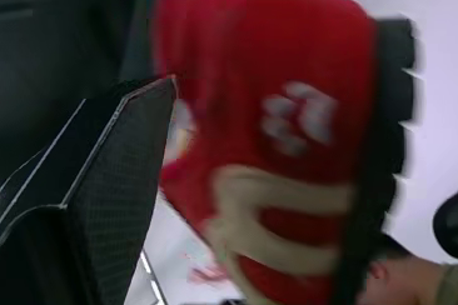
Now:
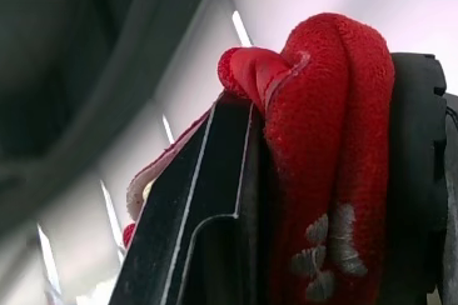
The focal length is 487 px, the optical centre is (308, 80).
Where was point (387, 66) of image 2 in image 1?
on the gripper
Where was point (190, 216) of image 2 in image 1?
on the gripper
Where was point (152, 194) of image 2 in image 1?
on the gripper
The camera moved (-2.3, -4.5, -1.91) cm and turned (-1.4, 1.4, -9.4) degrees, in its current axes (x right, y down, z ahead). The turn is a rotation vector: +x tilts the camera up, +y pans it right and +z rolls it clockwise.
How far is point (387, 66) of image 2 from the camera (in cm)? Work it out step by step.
In image 1: it moves with the camera, so can't triangulate
Estimated depth ~ 8.2 cm
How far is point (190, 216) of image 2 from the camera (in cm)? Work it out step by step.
In image 1: it moves with the camera, so can't triangulate
Estimated depth ~ 6.4 cm
